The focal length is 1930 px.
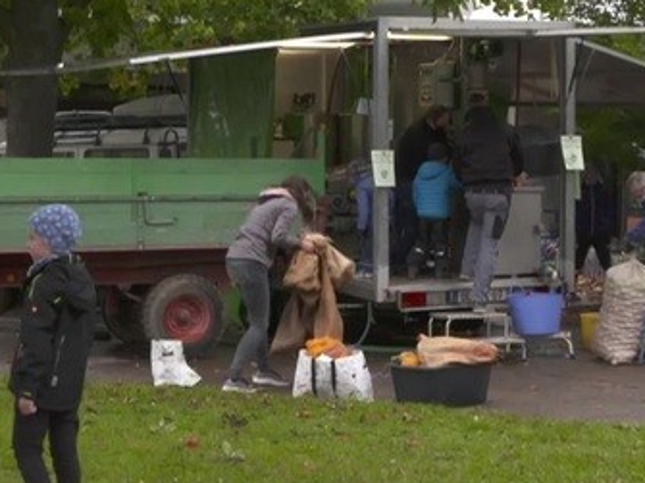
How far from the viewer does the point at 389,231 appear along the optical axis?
16529 mm

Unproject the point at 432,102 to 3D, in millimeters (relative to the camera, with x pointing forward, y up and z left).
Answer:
(17692, 1274, -1007)

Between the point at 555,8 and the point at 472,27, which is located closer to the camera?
the point at 555,8

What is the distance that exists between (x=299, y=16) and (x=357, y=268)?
16.5 feet

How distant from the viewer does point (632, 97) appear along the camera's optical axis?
712 inches

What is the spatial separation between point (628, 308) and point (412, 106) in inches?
122

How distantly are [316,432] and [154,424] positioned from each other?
102cm

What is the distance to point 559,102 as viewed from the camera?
17.0 m

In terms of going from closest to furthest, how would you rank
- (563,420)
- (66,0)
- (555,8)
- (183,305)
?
1. (555,8)
2. (563,420)
3. (183,305)
4. (66,0)

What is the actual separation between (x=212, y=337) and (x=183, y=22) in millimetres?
6117

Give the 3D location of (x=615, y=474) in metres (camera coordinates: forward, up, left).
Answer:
(10.13, -1.20, -1.52)

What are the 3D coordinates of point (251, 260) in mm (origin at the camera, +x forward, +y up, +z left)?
(13765, -136, 509)

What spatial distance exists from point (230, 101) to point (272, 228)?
4.95 metres

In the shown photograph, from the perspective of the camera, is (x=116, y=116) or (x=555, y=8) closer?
(x=555, y=8)

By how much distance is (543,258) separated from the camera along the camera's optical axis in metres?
16.6

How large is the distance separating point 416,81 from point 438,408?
5.75m

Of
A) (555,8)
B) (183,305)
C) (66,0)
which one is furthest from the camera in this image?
(66,0)

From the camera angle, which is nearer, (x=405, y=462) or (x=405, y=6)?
(x=405, y=462)

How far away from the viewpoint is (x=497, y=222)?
15.7m

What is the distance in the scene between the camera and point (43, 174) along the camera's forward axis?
50.1 feet

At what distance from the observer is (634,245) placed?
16465 millimetres

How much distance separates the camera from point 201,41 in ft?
67.5

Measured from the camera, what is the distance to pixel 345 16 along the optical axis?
693 inches
